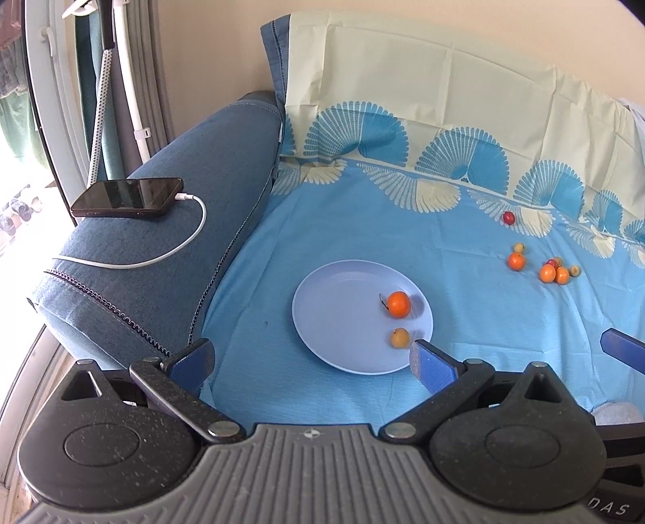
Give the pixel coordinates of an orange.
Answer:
(399,302)

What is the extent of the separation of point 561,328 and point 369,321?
0.368m

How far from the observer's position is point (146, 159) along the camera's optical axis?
2.367 ft

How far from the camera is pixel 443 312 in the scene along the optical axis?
0.428 metres

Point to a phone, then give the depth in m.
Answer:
(127, 198), 0.313 m

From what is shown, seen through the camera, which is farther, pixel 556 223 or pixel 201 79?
pixel 201 79

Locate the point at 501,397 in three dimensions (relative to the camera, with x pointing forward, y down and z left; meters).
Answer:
(0.080, 0.043, -0.063)

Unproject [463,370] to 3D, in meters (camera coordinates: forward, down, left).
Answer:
(0.091, 0.035, -0.052)

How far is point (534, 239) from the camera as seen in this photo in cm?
56.5

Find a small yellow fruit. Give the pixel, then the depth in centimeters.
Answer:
(400,337), 37.3 centimeters

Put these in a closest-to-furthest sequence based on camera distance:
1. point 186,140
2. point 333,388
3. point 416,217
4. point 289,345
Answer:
1. point 333,388
2. point 289,345
3. point 186,140
4. point 416,217

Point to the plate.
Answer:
[335,323]

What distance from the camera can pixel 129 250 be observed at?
276 millimetres

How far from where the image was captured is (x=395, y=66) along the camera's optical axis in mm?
561

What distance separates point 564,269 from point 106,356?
2.506 feet

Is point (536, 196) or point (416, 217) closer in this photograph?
point (416, 217)

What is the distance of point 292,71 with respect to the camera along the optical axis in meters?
0.607

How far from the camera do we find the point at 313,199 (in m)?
0.604

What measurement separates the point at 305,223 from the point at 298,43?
17.96 inches

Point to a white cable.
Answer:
(189, 239)

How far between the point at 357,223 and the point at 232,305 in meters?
0.284

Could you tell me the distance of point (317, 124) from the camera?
0.641m
